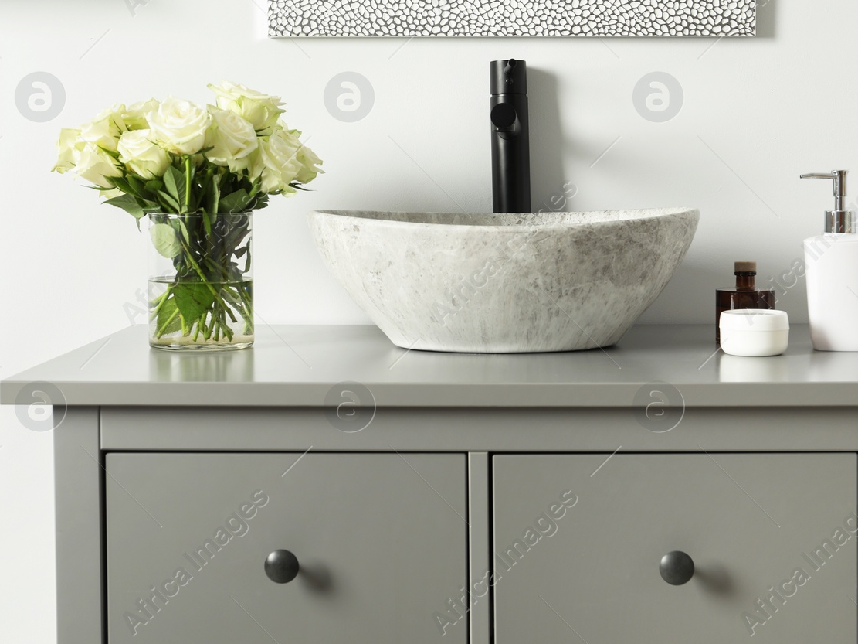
- The amber bottle at (742,294) vs the gray countertop: is the first one farther from the camera?
- Yes
- Tell me how far into the scene the white soap dispenser sits, measured from the camera. Give it in meters.
- 1.23 metres.
- Is the distance from the camera to the spot at (34,281) greater than the distance to the spot at (501,292)?
- Yes
